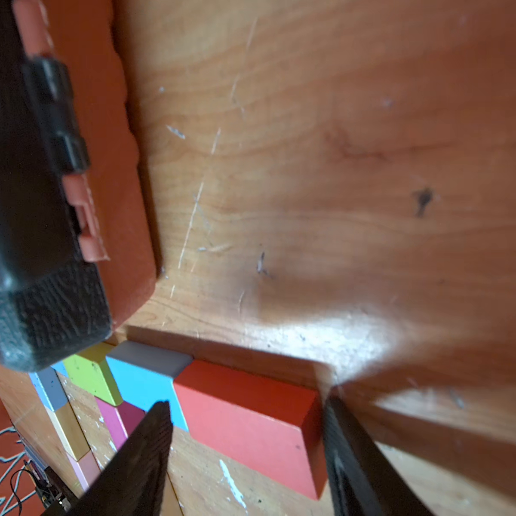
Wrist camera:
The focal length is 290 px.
To aim the arm at the small yellow rectangular block at pixel (64,420), jog it 19.2 cm to the left and 18.9 cm down.
Distance from the fingertips to the magenta block at pixel (124,416): 12.3 cm.
The sideways correction needed to align the end effector with the blue block at pixel (144,368) is 5.0 cm to the left.
In camera coordinates, the blue block at pixel (144,368) has a depth of 13.5 cm.
The separation between the fingertips and the red block at pixel (253,416) measures 0.3 cm.
